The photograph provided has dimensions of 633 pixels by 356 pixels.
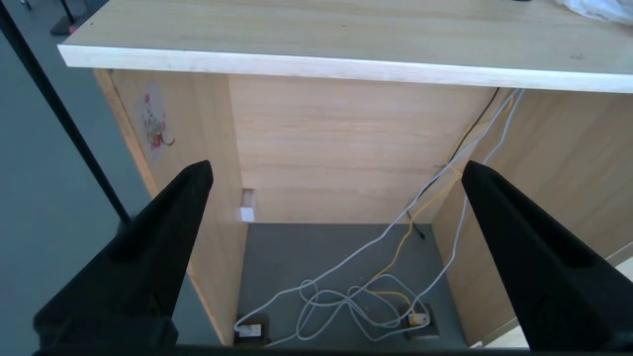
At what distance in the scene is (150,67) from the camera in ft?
0.789

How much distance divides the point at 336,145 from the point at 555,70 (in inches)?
30.00

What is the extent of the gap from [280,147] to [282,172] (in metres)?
0.108

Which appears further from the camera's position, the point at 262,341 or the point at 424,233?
the point at 424,233

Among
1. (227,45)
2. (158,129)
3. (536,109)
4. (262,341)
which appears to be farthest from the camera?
(262,341)

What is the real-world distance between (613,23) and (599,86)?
160 millimetres

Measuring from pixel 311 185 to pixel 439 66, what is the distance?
35.51 inches

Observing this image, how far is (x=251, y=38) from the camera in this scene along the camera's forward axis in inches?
10.36

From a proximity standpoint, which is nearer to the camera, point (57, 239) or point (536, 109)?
point (536, 109)

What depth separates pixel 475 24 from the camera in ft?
1.092

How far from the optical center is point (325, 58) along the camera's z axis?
9.49 inches

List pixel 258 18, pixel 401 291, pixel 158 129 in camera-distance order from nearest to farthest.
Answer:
pixel 258 18
pixel 158 129
pixel 401 291

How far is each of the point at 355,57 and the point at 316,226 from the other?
1.082m

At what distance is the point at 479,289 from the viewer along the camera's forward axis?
103.2 centimetres

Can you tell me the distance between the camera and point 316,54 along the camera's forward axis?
0.805 ft

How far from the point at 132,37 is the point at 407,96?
75.7cm

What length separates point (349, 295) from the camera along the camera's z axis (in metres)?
1.144

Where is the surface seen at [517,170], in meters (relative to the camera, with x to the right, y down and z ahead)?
(0.517, -0.031, 0.872)

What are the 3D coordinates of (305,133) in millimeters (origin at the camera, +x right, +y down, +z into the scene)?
(-38, -140, 970)

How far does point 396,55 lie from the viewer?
257 mm

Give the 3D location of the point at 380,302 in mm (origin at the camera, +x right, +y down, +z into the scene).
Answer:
(210, 405, 1139)

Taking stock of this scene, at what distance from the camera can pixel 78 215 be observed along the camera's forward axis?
50.04 inches

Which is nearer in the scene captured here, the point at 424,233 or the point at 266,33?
the point at 266,33
